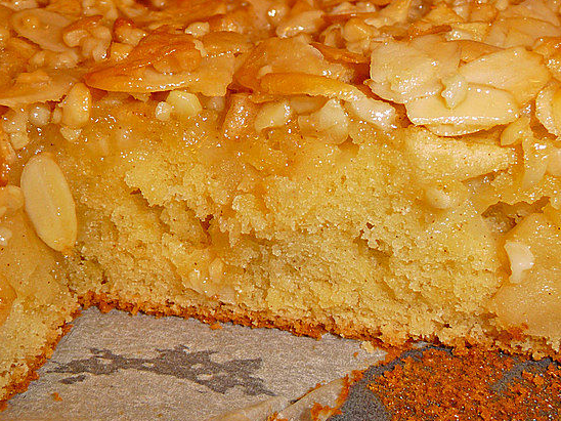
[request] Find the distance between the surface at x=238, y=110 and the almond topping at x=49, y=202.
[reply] 3.5 centimetres.
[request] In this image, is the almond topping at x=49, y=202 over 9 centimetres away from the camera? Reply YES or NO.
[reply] YES.
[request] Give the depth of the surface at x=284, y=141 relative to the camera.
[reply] 15.0 centimetres.
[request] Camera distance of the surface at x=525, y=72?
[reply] 14.5 centimetres.
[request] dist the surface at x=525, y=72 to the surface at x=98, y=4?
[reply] 7.6 centimetres.
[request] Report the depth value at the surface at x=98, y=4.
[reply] 17.1 centimetres.
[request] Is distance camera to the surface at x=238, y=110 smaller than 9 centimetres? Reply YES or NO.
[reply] NO.
